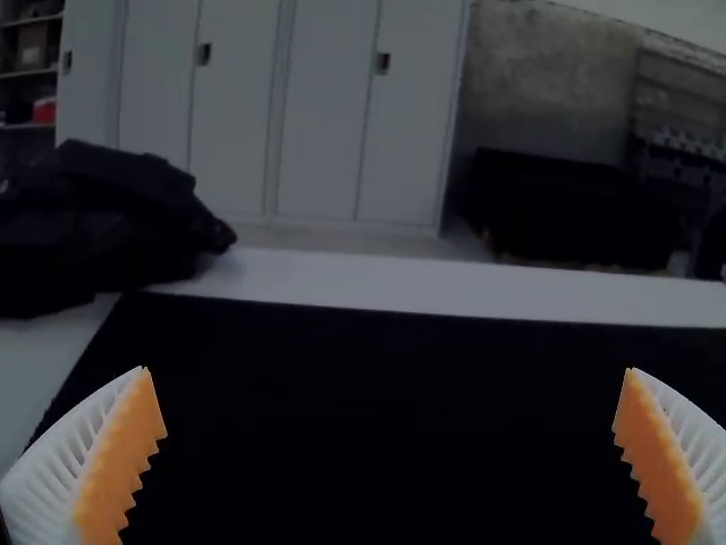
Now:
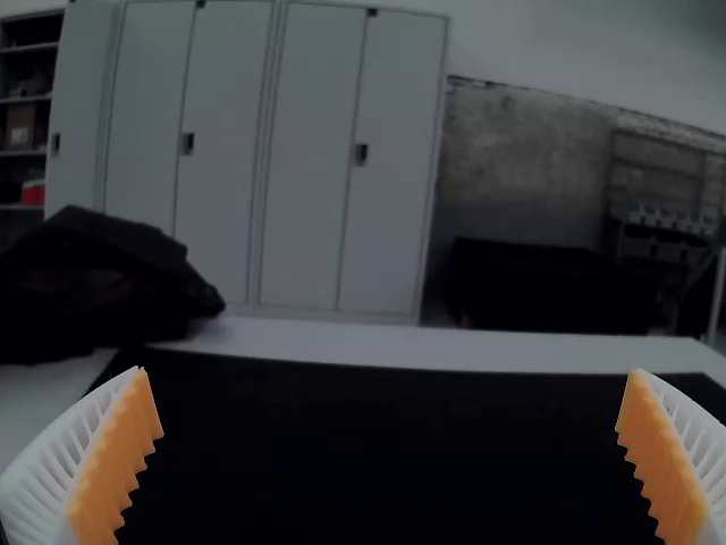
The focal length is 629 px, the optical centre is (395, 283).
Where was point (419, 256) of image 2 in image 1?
[440, 166]
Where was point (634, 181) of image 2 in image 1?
[659, 101]
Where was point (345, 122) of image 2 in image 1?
[367, 31]
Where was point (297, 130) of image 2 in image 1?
[317, 39]
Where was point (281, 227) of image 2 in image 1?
[300, 136]
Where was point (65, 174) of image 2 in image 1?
[77, 91]
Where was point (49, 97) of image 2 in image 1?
[61, 16]
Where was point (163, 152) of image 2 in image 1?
[179, 64]
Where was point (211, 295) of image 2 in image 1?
[220, 233]
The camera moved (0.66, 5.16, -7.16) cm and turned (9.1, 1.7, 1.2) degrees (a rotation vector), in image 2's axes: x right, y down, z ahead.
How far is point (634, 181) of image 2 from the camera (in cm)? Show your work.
Same point in image 1: (659, 101)
Lens distortion: too large to triangulate
Estimated depth ≈ 426.2 cm
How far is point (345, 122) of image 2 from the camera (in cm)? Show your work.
Same point in image 1: (367, 31)
Lens distortion: too large to triangulate
Estimated depth ≈ 339.9 cm
